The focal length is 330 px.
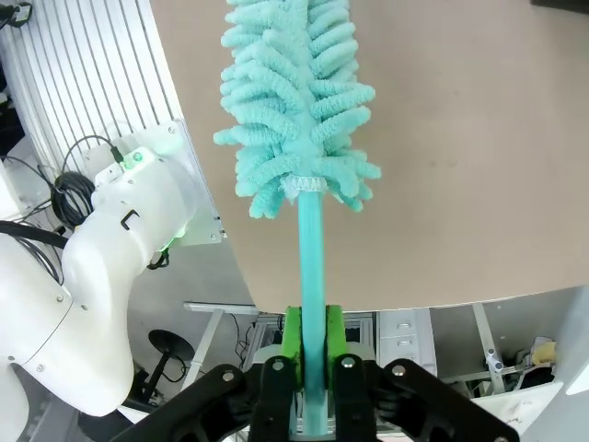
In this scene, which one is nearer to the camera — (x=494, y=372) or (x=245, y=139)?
(x=245, y=139)

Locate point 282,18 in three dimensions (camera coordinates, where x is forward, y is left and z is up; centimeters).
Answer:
(11.8, 0.4, 8.6)

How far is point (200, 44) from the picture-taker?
0.978 feet

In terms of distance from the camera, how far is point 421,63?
0.903 ft

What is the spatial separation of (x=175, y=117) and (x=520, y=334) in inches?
83.65

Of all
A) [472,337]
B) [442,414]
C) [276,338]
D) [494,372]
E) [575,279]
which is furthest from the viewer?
[472,337]

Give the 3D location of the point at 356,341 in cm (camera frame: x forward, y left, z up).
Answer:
(142.9, -28.8, -51.1)

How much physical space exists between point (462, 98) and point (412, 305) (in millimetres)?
294

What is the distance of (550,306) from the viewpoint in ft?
4.821

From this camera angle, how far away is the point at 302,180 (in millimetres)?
120

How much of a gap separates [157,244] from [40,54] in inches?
18.33

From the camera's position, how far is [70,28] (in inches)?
16.36

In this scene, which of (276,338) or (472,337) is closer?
(276,338)

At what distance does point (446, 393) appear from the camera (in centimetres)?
8.4

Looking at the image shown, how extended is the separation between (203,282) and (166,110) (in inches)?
56.55

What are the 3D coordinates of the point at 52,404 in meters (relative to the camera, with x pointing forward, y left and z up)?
(1.952, 1.999, -1.465)

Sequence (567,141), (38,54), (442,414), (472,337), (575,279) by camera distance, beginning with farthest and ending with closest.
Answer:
(472,337), (38,54), (575,279), (567,141), (442,414)

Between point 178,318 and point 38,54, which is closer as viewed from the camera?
point 38,54

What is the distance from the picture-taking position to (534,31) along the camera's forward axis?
226 mm

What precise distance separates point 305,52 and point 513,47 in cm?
26.9

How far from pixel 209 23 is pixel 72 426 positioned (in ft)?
10.080

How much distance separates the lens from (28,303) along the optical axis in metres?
0.262

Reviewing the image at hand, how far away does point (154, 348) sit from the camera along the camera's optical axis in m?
2.360
